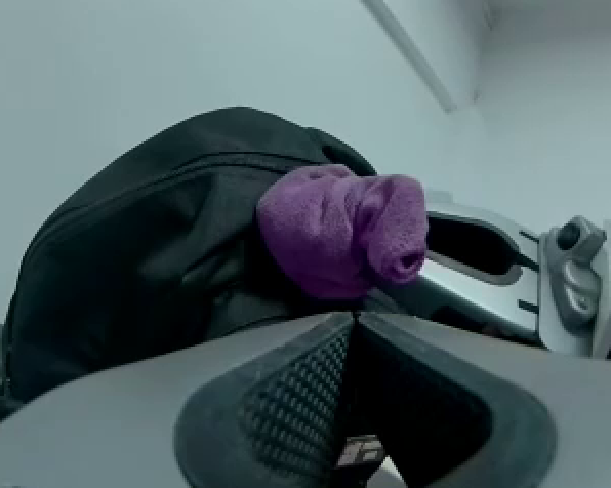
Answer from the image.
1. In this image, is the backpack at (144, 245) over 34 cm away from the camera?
no
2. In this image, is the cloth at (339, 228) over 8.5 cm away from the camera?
yes
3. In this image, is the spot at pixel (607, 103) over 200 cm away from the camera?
no
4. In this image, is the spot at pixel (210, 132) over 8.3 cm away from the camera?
yes
